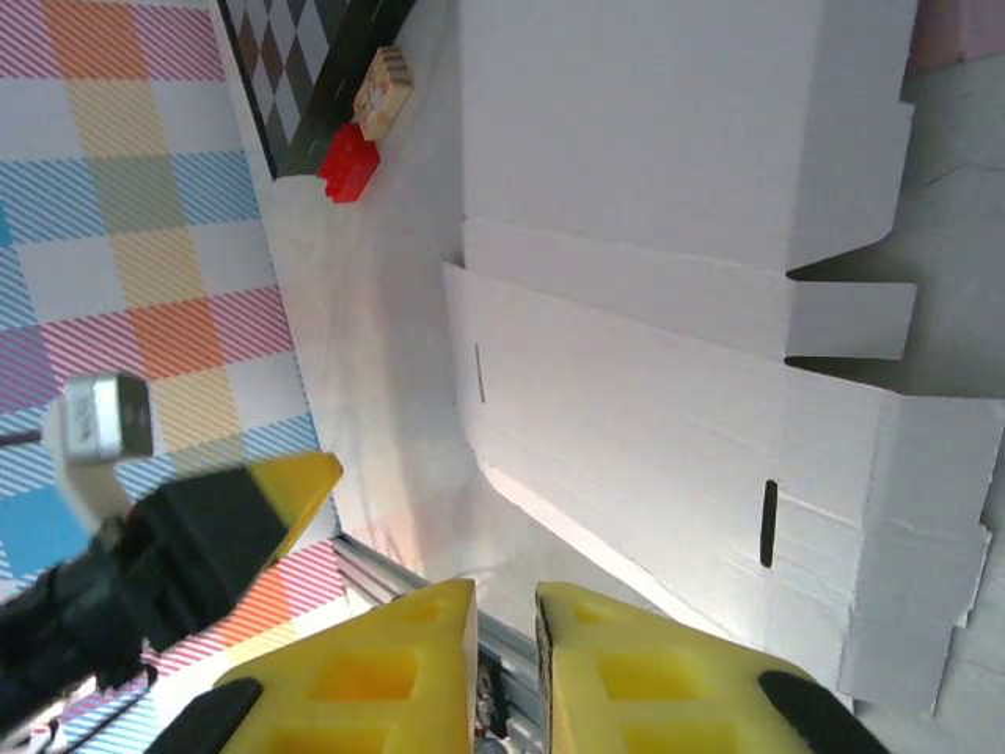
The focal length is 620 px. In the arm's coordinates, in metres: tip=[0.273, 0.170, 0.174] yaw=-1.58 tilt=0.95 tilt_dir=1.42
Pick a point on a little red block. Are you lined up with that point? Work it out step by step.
Little red block: pixel (350, 164)
Where the gripper would land if lowered vertically: (950, 384)
Error right in the picture ≈ -0.384 m
Error up in the picture ≈ 0.063 m
Picture right, in the arm's axes = (cos(yaw), sin(yaw)) = (cos(-1.58), sin(-1.58)) = (-0.009, -1.000)
Picture up, in the arm's axes = (-sin(yaw), cos(yaw)) = (1.000, -0.009)
Move = error right · picture right + error up · picture up = -0.384 · (-0.009, -1.000) + 0.063 · (1.000, -0.009) = (0.066, 0.383) m
Goal = tip + move = (0.273, 0.170) + (0.066, 0.383) = (0.339, 0.553) m
Length of the move = √(0.066² + 0.383²) = 0.389 m
Lined up (within 0.02 m)? 0.389 ≥ 0.02, so no
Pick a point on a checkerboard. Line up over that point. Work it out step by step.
Checkerboard: pixel (302, 51)
Where the gripper would land if lowered vertically: (950, 384)
Error right in the picture ≈ -0.390 m
Error up in the picture ≈ 0.136 m
Picture right, in the arm's axes = (cos(yaw), sin(yaw)) = (cos(-1.58), sin(-1.58)) = (-0.009, -1.000)
Picture up, in the arm's axes = (-sin(yaw), cos(yaw)) = (1.000, -0.009)
Move = error right · picture right + error up · picture up = -0.390 · (-0.009, -1.000) + 0.136 · (1.000, -0.009) = (0.140, 0.389) m
Goal = tip + move = (0.273, 0.170) + (0.140, 0.389) = (0.413, 0.559) m
Length of the move = √(0.140² + 0.389²) = 0.413 m
Already lined up (within 0.02 m)? 0.413 ≥ 0.02, so no
